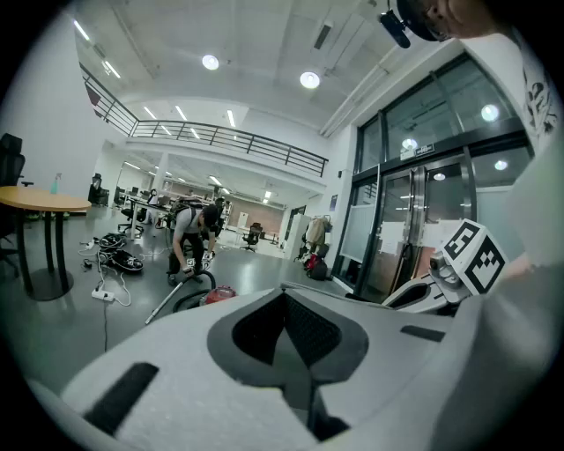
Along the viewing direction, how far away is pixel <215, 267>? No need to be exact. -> 2.16 meters
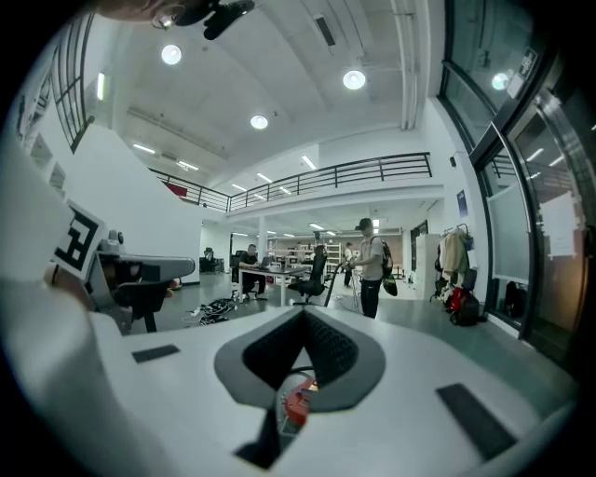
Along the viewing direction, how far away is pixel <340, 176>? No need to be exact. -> 3.99 meters
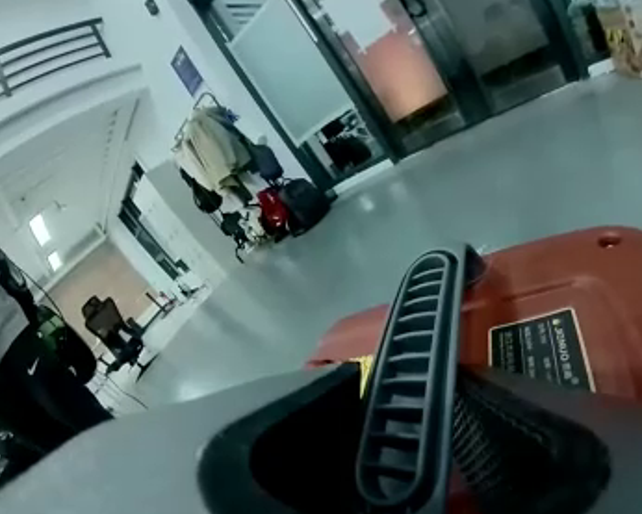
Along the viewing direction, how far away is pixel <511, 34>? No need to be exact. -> 1.30 meters
